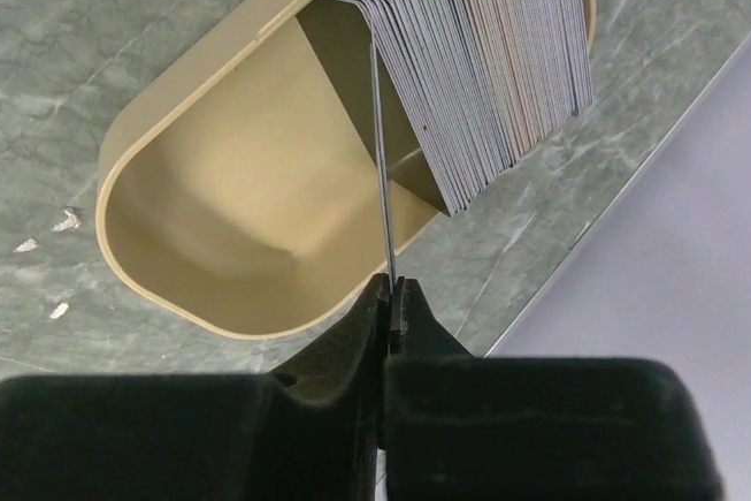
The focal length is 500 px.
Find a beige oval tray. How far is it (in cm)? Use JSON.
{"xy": [239, 227], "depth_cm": 21.0}
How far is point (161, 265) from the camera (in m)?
0.180
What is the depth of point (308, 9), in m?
0.165
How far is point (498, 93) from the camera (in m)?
0.168
